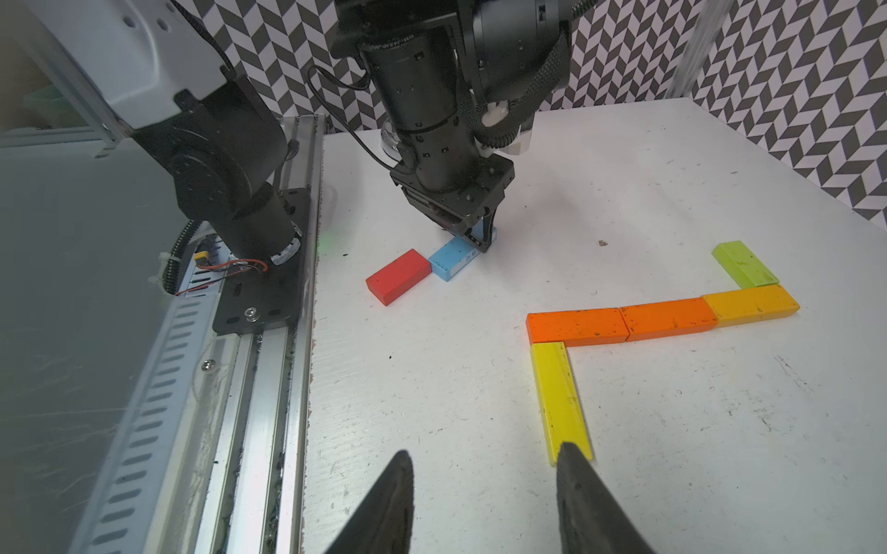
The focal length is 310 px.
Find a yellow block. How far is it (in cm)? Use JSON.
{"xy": [560, 398], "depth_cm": 24.3}
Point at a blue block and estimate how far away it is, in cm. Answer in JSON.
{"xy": [451, 259], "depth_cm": 33.4}
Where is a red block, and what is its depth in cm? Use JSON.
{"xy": [398, 282], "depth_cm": 31.1}
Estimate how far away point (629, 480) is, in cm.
22.0
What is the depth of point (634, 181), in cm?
45.5
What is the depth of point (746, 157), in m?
0.502
